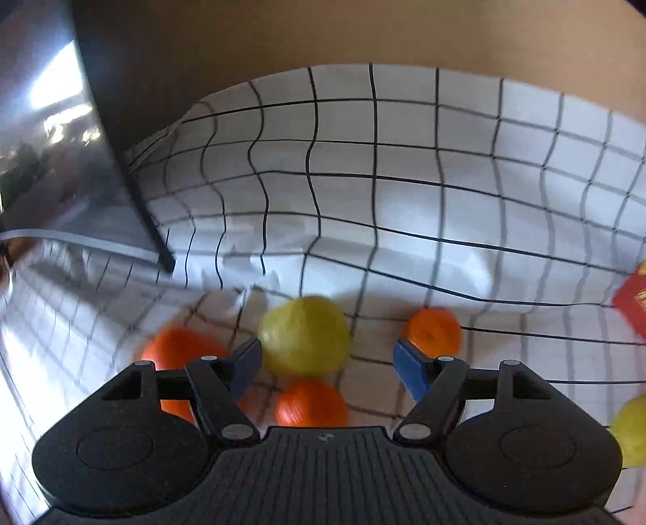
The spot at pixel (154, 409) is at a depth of 5.7 cm.
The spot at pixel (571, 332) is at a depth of 18.7 cm.
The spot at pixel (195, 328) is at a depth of 22.8 cm.
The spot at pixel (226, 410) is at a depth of 6.3 cm.
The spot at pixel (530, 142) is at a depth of 17.1 cm.
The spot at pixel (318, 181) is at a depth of 20.7 cm.
